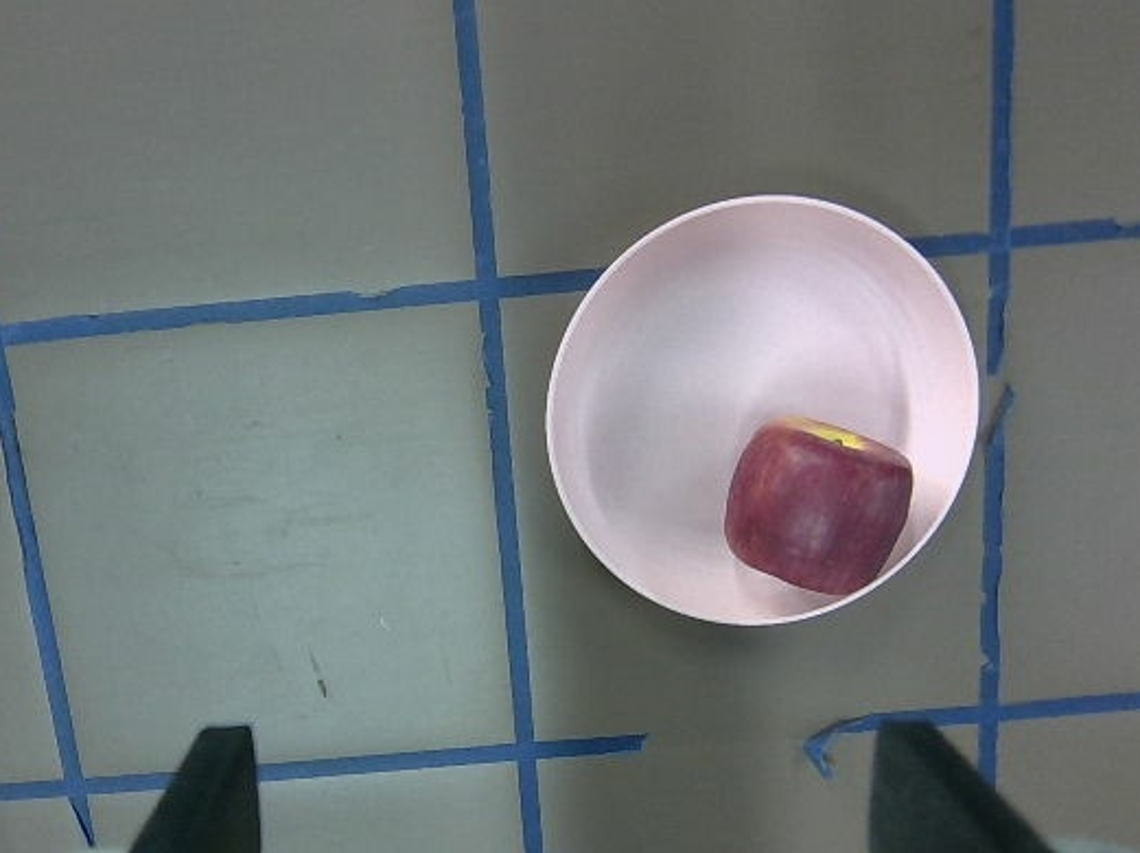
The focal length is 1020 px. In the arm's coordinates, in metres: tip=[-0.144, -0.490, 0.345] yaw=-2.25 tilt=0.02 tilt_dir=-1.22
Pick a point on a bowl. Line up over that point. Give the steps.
Bowl: pixel (760, 309)
Where the gripper would land: (521, 447)
Offset right in the image ≈ 0.112 m
Offset up in the image ≈ 0.065 m
Image right, in the arm's axes = (cos(yaw), sin(yaw)) = (cos(-2.25), sin(-2.25)) = (-0.628, -0.778)
Image up, in the arm's axes = (-sin(yaw), cos(yaw)) = (0.778, -0.628)
Move = offset right * image right + offset up * image up = 0.112 * (-0.628, -0.778) + 0.065 * (0.778, -0.628) = (-0.020, -0.128) m
Goal = tip + move = (-0.144, -0.490) + (-0.020, -0.128) = (-0.164, -0.618) m
Distance to move = sqrt((-0.020)^2 + (-0.128)^2) = 0.130 m
Lined up to begin with (within 0.02 m)? 0.130 >= 0.02, so no
